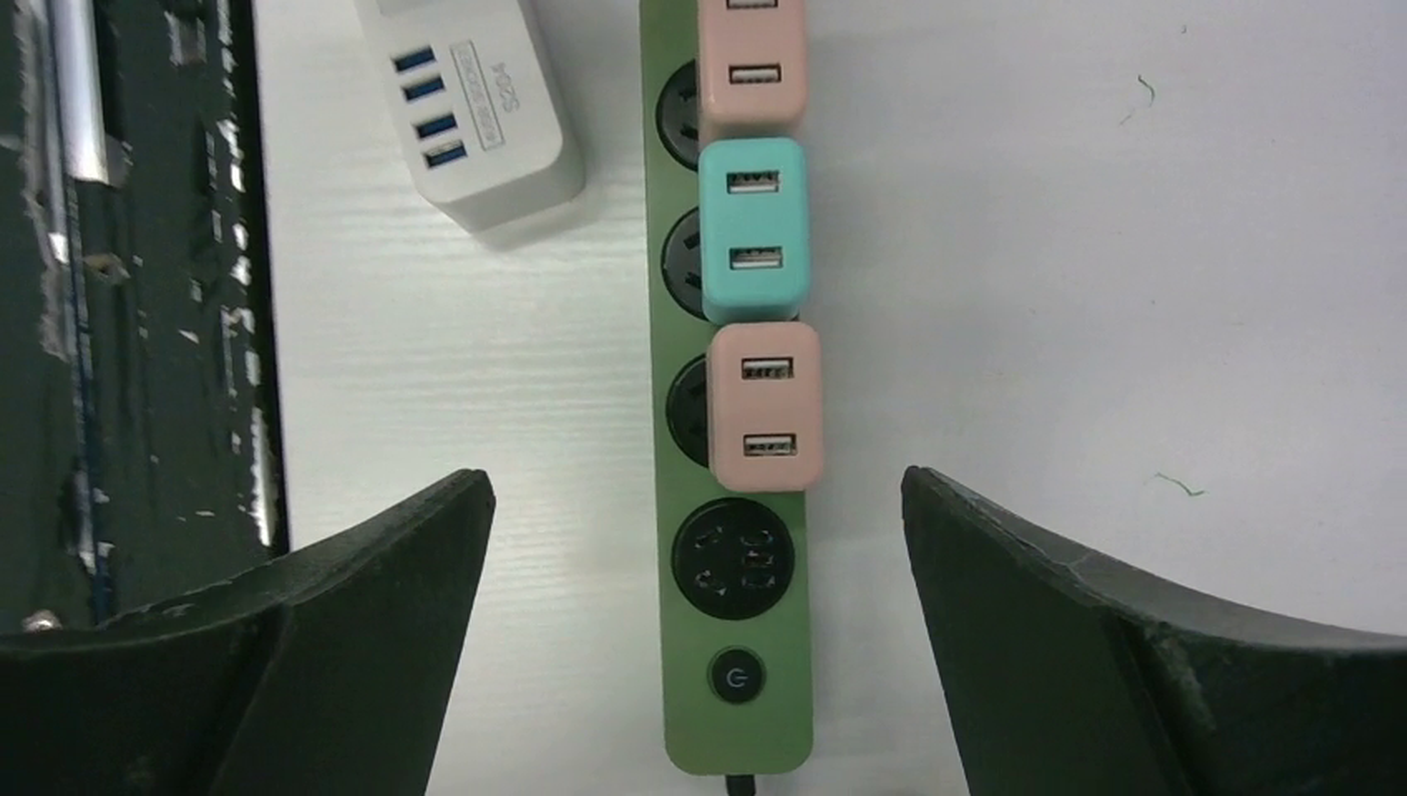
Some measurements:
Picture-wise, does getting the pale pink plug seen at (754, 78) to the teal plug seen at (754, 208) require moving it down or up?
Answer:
Down
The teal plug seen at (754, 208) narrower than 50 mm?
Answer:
Yes
